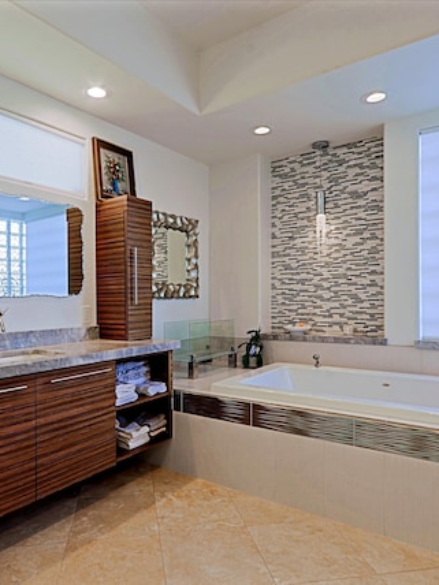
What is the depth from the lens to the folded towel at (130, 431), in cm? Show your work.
Opposite edges: (116, 433), (148, 427)
True size across the view ≈ 21.0 cm
Apparent size = √((148 - 116)² + (433 - 427)²) = 33 px
Focal length ≈ 410 px
Depth = focal length × true size / apparent size = 410 × 21.0 / 33 = 260.9 cm
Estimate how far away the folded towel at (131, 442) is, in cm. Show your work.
Opposite edges: (117, 443), (150, 439)
True size across the view ≈ 21.4 cm
Apparent size = √((150 - 117)² + (443 - 439)²) = 33 px
Depth = focal length × true size / apparent size = 410 × 21.4 / 33 = 265.9 cm
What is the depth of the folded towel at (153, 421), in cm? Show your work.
Opposite edges: (136, 419), (166, 421)
True size across the view ≈ 21.2 cm
Apparent size = √((166 - 136)² + (421 - 419)²) = 30 px
Depth = focal length × true size / apparent size = 410 × 21.2 / 30 = 289.7 cm
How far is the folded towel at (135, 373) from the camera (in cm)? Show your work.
Opposite edges: (115, 373), (150, 373)
True size across the view ≈ 23.3 cm
Apparent size = 150 - 115 = 35 px
Depth = focal length × true size / apparent size = 410 × 23.3 / 35 = 272.9 cm
